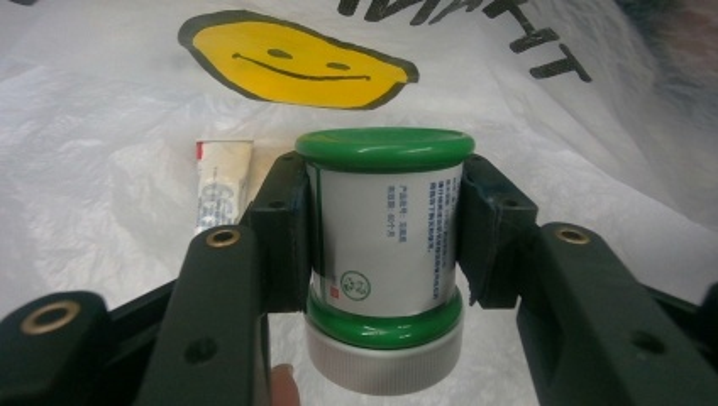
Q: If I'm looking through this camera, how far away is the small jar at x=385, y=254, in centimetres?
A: 8.4 centimetres.
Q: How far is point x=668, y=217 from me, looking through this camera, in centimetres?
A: 24.2 centimetres.
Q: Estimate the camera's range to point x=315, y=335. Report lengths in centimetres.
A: 9.1 centimetres.
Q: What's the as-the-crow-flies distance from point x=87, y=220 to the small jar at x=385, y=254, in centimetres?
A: 16.1 centimetres.
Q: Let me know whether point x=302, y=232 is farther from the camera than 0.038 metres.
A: Yes.
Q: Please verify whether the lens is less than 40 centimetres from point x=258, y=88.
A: Yes.
